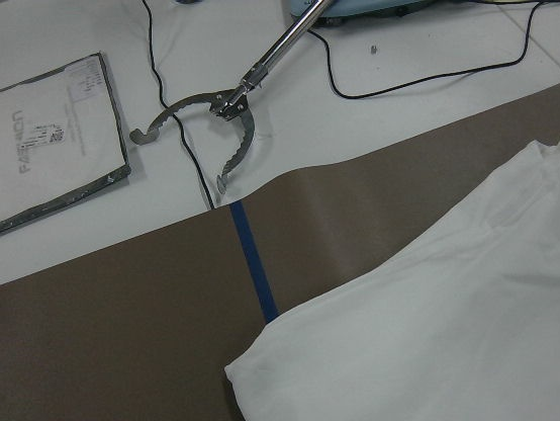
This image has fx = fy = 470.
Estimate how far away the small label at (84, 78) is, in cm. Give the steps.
Physical size ≈ 5.0 cm
Edge pixels: (68, 84), (102, 73)
Size in pixels = √((102 - 68)² + (84 - 73)²) = 36 px
Distance from the camera = focal length · physical size / size in pixels = 470 · 5.0 / 36 = 65.3 cm
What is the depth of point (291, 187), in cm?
36.9
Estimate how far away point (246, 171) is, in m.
0.533
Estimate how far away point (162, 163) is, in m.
0.555
